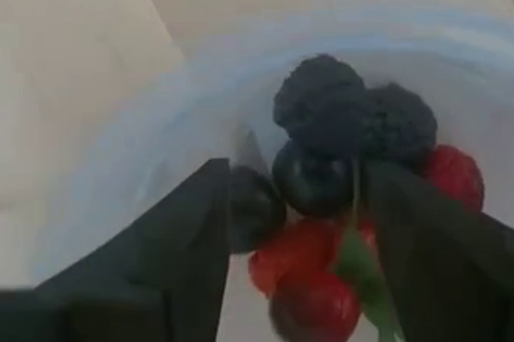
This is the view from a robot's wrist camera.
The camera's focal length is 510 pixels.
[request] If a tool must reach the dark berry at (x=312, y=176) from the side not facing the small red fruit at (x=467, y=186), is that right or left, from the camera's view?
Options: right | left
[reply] left
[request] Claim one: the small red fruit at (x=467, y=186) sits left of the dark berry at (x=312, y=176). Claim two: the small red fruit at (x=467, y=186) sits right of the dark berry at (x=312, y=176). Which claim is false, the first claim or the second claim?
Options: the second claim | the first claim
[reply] the first claim
